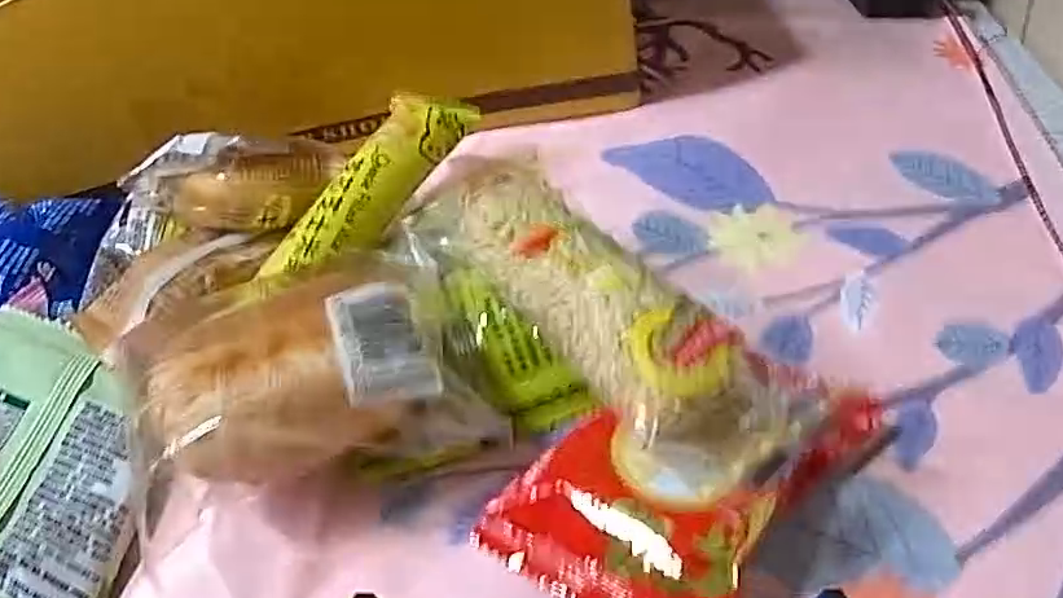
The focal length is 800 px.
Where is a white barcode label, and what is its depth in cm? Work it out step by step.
Location: (378, 344)
Edge pixels: (337, 358), (420, 336)
Span in the image = √((420 - 337)² + (358 - 336)²) = 86 px
Actual span ≈ 1.9 cm
Distance from the camera = focal length × actual span / span in the image = 800 × 1.9 / 86 = 17.7 cm
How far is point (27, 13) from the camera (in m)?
0.224
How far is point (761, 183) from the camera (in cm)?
27.0
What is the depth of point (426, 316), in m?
0.180
